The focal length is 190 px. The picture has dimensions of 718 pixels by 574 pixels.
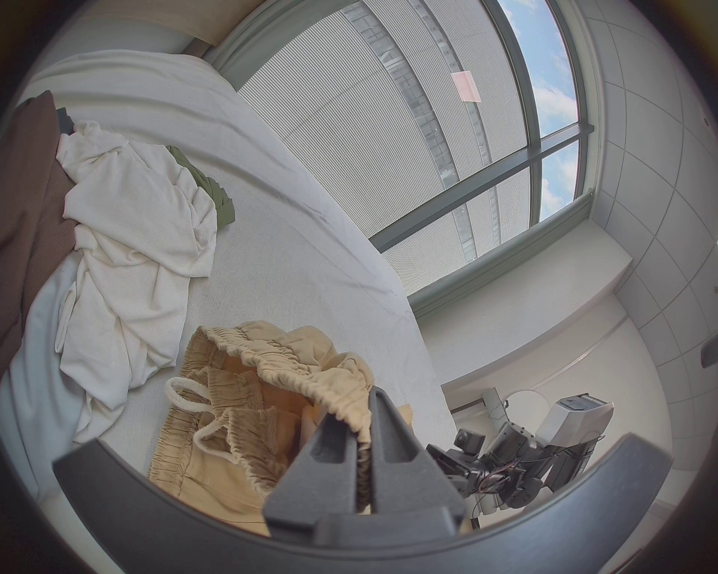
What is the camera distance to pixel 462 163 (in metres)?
1.156

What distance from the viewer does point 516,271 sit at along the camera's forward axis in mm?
1708

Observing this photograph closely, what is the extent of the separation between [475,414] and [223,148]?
111.73 inches

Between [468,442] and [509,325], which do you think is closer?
[468,442]

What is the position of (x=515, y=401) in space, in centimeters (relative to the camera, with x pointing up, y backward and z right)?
(-133.3, -166.8, 184.2)

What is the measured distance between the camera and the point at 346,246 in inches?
29.95

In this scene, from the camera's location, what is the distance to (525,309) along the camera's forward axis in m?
1.551

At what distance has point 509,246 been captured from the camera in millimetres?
1492

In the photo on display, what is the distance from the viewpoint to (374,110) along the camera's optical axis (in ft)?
2.772

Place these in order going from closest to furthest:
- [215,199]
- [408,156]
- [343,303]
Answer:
1. [215,199]
2. [343,303]
3. [408,156]

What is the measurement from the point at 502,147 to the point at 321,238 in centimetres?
161.1

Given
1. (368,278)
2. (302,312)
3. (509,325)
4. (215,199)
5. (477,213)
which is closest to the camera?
(215,199)

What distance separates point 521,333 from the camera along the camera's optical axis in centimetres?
151.3

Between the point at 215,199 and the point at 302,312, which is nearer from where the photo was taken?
the point at 215,199

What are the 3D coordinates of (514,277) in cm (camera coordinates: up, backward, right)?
(10.9, -170.8, 164.7)

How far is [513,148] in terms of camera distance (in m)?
1.067

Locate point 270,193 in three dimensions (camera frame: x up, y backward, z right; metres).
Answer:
(0.238, -0.435, -0.220)

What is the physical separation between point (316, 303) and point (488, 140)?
1635 millimetres

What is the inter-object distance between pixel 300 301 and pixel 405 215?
4.273ft

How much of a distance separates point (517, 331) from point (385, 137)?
2001 mm

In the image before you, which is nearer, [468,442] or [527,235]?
[468,442]

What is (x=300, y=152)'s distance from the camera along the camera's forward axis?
93.6 cm

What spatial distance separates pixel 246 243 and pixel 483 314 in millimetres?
2097
